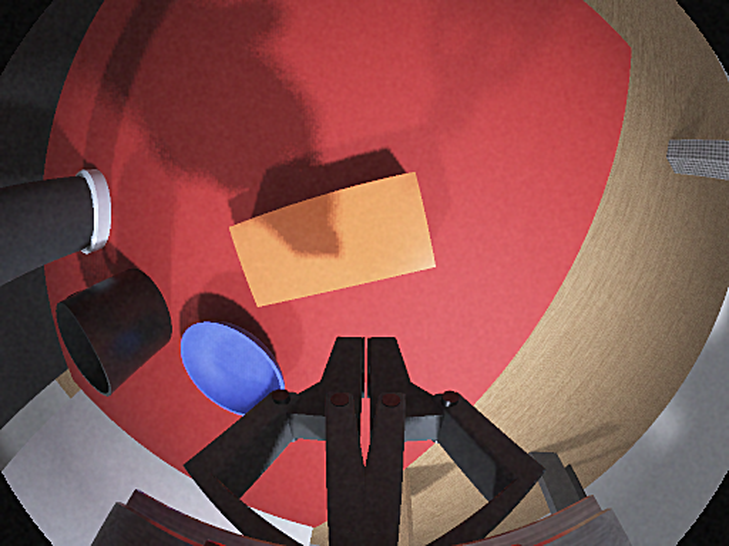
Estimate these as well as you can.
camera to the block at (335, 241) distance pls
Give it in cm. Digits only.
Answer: 13.4
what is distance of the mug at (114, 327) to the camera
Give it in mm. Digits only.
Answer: 125
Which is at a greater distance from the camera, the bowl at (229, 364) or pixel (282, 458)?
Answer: pixel (282, 458)
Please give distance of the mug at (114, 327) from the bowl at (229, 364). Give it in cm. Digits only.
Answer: 10.7
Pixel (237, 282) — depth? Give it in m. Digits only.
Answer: 0.176
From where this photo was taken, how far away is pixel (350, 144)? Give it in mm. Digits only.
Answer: 144
